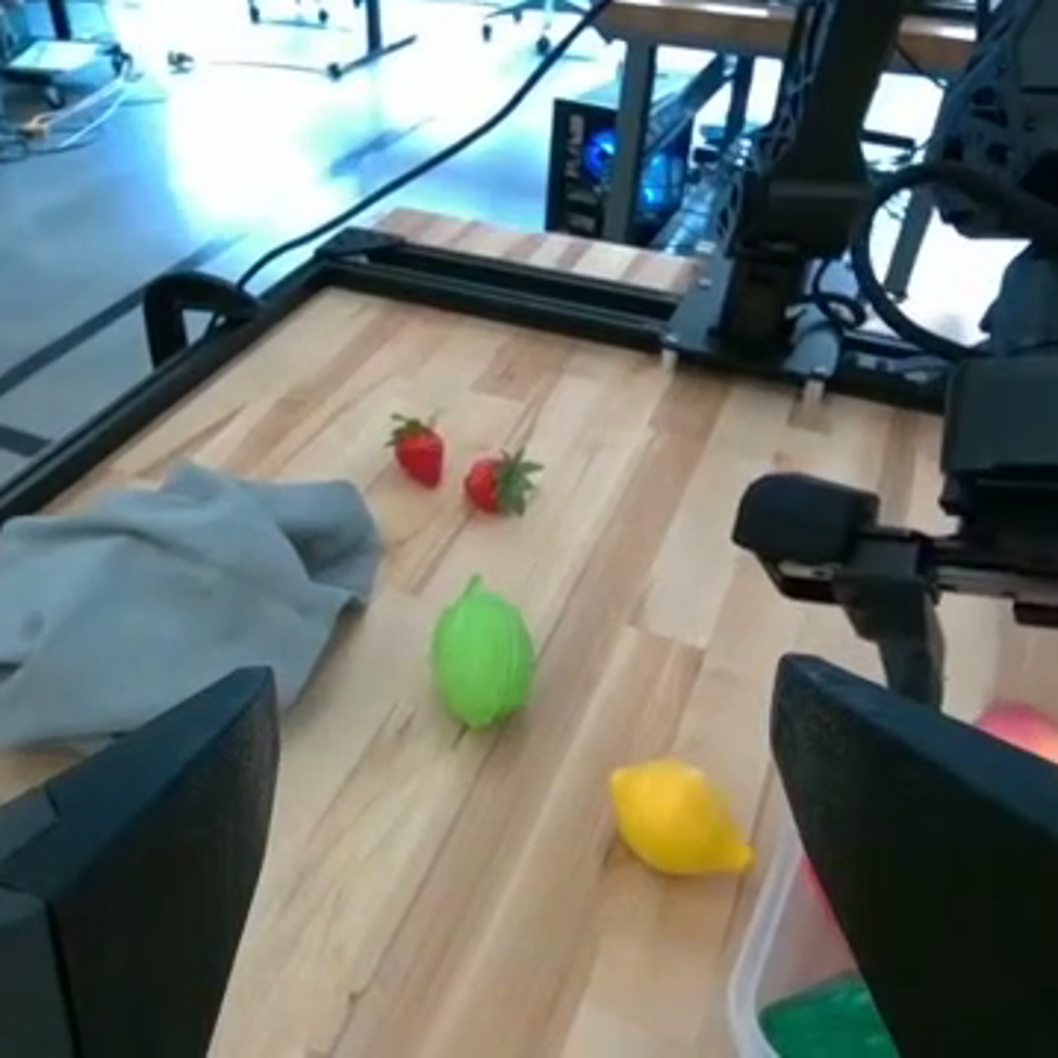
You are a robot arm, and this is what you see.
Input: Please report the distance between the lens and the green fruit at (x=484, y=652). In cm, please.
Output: Looks like 44.2 cm.
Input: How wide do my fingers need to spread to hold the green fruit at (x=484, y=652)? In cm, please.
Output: About 5.5 cm.
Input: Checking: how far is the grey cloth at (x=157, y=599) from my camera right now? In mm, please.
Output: It's roughly 455 mm from the lens.
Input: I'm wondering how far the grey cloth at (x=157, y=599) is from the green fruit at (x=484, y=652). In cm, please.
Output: I'd say 15.7 cm.
